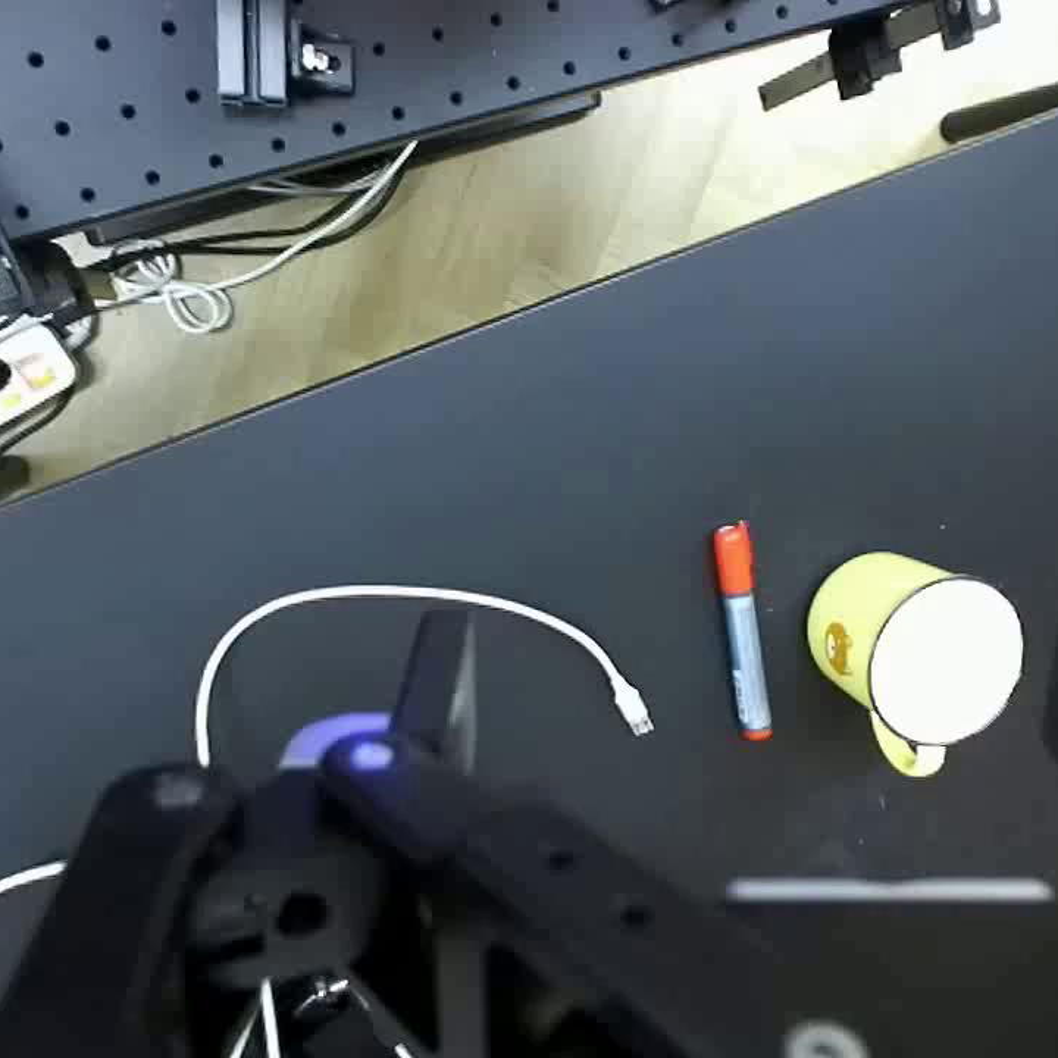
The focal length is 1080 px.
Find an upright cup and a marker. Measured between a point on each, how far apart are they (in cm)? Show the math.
Upright cup: at (870, 604), depth ≈ 58.9 cm
Marker: at (745, 632), depth ≈ 62.5 cm
Offset across the image ≈ 6.5 cm
Depth offset = 62.5 - 58.9 = 3.6 cm
Total distance = sqrt(offset across the image^2 + depth offset^2) = sqrt(6.5^2 + 3.6^2) = 7.4 cm
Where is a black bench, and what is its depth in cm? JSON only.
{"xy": [562, 456], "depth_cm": 58.6}
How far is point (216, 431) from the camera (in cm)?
54.0
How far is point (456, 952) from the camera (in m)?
0.10
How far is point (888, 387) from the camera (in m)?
0.63
